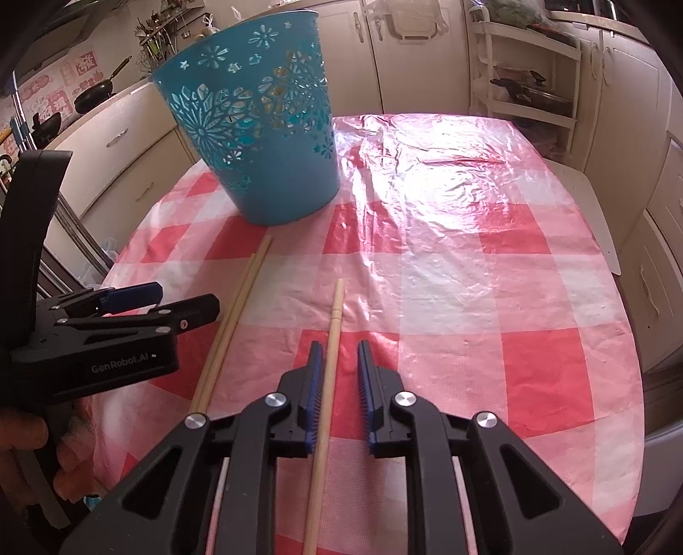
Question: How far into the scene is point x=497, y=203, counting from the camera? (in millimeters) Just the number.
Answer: 179

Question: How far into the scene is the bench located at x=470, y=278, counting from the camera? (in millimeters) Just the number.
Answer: 146

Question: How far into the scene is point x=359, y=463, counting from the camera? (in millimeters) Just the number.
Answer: 98

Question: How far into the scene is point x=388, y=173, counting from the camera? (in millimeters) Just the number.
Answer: 226

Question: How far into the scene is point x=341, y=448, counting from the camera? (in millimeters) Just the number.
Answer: 104

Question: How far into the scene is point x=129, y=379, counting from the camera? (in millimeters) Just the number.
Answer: 77

